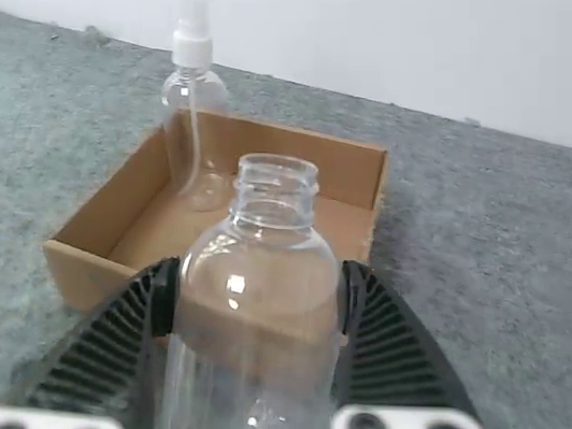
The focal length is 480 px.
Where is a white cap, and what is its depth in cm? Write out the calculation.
Pixel: (191, 37)
Opposite edges: (174, 32), (209, 32)
Span in pixels = 209 - 174 = 35 px
Real span ~ 1.9 cm
Distance = focal length * real span / span in pixels = 480 * 1.9 / 35 = 26.1 cm
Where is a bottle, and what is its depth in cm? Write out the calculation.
Pixel: (253, 343)
Opposite edges: (179, 289), (337, 304)
Span in pixels = sqrt((337 - 179)**2 + (304 - 289)**2) = 159 px
Real span ~ 3.8 cm
Distance = focal length * real span / span in pixels = 480 * 3.8 / 159 = 11.5 cm
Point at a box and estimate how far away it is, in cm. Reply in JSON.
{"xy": [133, 225], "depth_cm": 33.0}
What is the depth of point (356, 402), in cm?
8.4
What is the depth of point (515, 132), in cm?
42.7
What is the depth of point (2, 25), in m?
0.578
